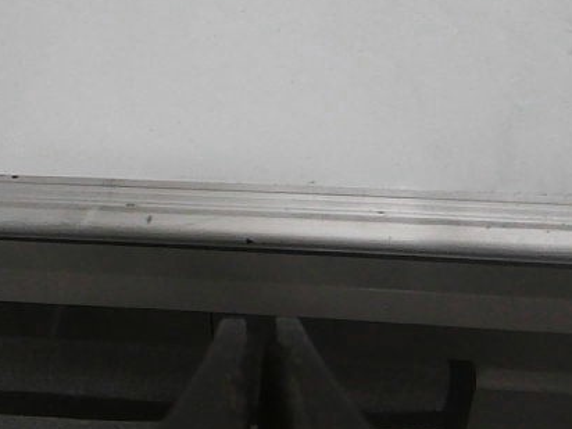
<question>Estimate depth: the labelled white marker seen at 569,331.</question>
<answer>no labelled white marker in this image</answer>
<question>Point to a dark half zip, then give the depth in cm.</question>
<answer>not in the image</answer>
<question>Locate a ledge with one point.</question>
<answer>258,220</answer>
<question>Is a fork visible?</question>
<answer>no</answer>
